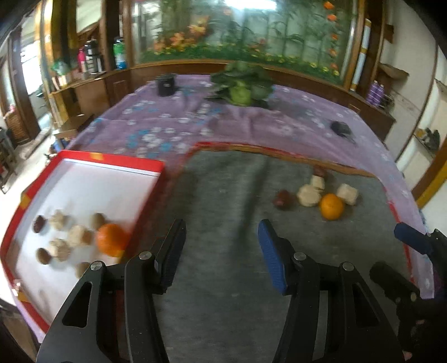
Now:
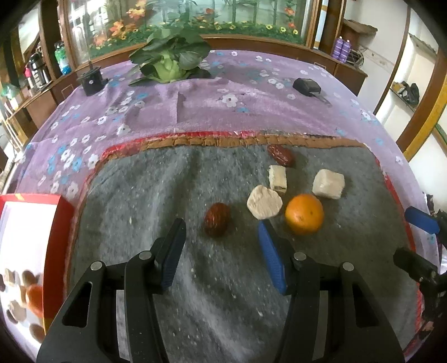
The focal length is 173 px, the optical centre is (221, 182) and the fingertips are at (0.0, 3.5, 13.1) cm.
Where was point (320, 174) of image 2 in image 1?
[342, 186]
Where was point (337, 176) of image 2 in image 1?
[353, 189]
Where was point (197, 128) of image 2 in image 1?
[267, 145]
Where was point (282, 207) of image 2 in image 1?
[318, 199]
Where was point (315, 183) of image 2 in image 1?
[338, 191]
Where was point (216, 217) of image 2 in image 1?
[282, 198]
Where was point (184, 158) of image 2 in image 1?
[261, 161]
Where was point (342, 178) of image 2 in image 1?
[356, 191]
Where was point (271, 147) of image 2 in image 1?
[313, 166]
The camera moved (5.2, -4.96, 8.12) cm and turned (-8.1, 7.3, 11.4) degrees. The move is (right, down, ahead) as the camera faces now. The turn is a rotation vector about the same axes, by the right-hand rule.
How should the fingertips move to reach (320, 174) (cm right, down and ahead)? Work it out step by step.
In image 1: (342, 186)
Lens distortion: too large to triangulate
Depth ≈ 14.6 cm
Right of the camera ≈ 9.4 cm
Down from the camera ≈ -0.8 cm
Offset = (right, down, depth) − fingertips = (9.4, -0.8, 14.6) − (0.0, 3.5, 13.1) = (9.4, -4.3, 1.5) cm
Between the fingers? no
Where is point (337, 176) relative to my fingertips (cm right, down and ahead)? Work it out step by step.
In image 1: (353, 189)
Lens distortion: too large to triangulate
Depth ≈ 13.9 cm
Right of the camera ≈ 11.2 cm
Down from the camera ≈ -0.6 cm
Offset = (right, down, depth) − fingertips = (11.2, -0.6, 13.9) − (0.0, 3.5, 13.1) = (11.2, -4.1, 0.8) cm
Between the fingers? no
